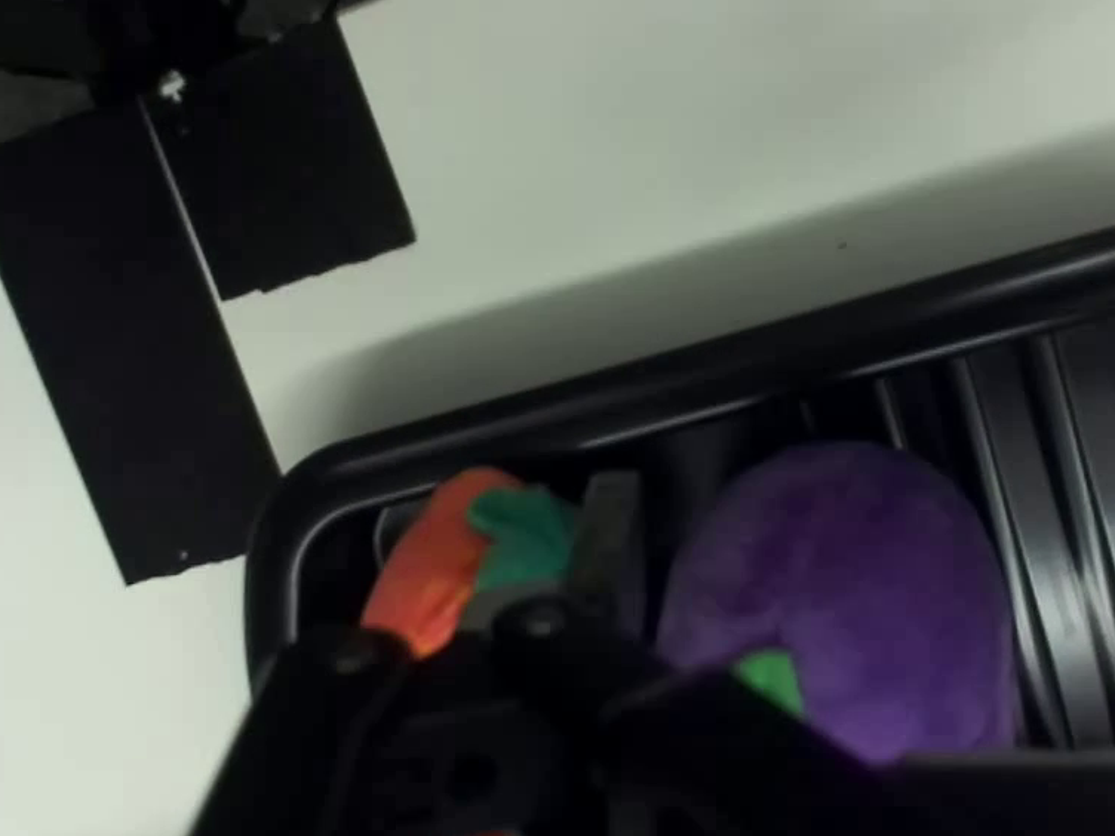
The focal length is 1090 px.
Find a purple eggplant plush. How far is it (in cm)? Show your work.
Pixel: (838, 565)
Edge pixels: (707, 517), (1012, 671)
Apparent span = sqrt((1012 - 707)^2 + (671 - 517)^2) = 342 px
Actual span: about 5.9 cm
Distance from the camera = focal length * actual span / apparent span = 1090 * 5.9 / 342 = 18.8 cm
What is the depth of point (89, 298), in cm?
25.4
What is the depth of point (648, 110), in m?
0.23
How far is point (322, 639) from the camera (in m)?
0.11
